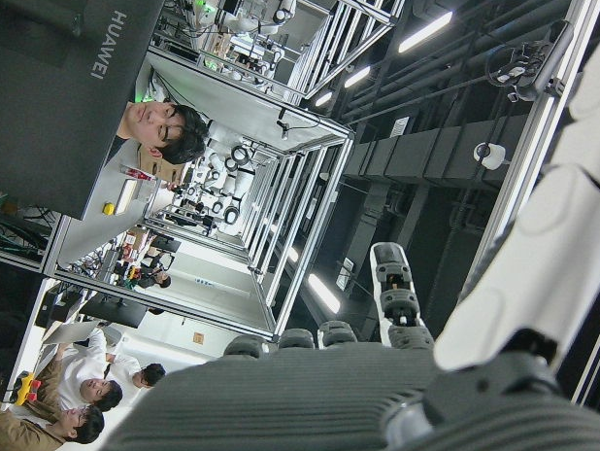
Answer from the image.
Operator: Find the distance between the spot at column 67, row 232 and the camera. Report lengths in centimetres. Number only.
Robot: 211.0
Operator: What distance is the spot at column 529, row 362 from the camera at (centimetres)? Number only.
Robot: 9.1
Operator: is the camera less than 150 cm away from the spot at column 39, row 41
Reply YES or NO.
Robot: YES
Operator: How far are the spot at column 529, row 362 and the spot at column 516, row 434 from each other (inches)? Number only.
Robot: 0.6
